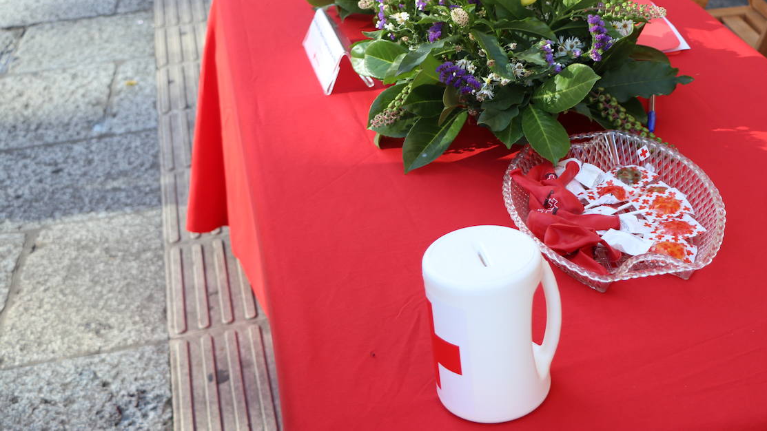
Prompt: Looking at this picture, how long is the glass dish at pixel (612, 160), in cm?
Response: About 29.7 centimetres.

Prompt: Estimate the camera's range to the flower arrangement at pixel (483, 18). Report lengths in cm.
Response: Maybe 172.0 centimetres.

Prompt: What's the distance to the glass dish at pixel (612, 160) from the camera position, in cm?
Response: Maybe 175.6 centimetres.

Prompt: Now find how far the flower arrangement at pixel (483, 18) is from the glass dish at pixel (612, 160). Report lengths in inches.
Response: roughly 10.3 inches

